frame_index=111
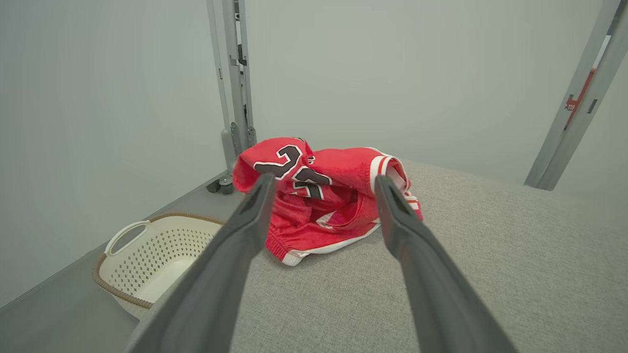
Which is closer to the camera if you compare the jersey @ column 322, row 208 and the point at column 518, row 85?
The jersey @ column 322, row 208
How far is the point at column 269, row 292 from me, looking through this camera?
About 246mm
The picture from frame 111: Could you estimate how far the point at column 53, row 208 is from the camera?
About 519mm
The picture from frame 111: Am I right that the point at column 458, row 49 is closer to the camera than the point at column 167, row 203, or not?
Yes
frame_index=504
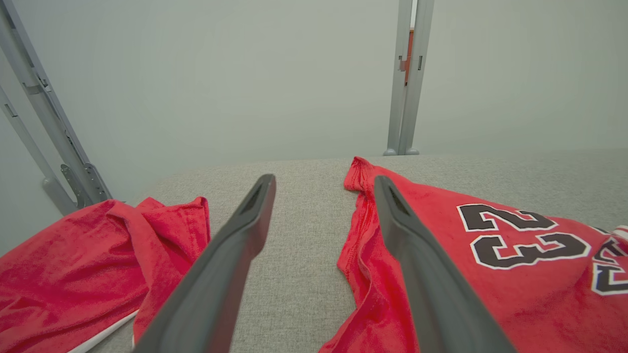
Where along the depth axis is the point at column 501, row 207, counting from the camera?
About 254mm
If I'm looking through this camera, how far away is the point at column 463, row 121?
About 687mm
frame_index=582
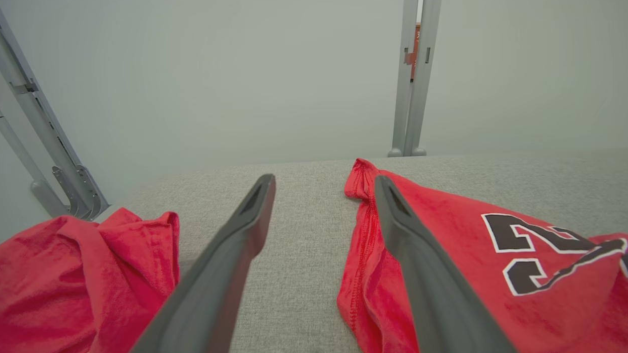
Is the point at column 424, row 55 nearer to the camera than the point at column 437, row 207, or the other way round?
The point at column 437, row 207
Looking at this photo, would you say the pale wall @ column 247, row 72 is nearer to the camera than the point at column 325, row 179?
No
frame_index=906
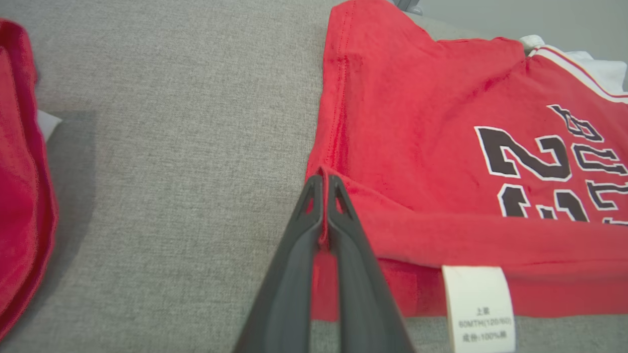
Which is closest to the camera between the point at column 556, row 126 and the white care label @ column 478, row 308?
The white care label @ column 478, row 308
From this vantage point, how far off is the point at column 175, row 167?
About 136mm
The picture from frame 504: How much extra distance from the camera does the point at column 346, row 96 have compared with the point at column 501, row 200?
About 361mm
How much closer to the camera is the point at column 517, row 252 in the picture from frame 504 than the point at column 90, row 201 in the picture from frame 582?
629mm
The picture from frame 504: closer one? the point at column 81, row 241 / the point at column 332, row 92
The point at column 81, row 241
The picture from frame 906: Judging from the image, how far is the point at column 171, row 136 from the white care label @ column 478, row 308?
About 173mm
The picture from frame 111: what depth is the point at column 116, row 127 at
About 594mm
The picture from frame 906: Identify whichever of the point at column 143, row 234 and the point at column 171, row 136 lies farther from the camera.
The point at column 171, row 136
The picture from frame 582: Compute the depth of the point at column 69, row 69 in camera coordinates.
About 601mm
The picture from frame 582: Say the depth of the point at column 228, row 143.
About 703mm
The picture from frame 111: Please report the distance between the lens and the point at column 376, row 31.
About 672mm
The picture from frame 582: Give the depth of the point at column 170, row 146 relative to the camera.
About 713mm
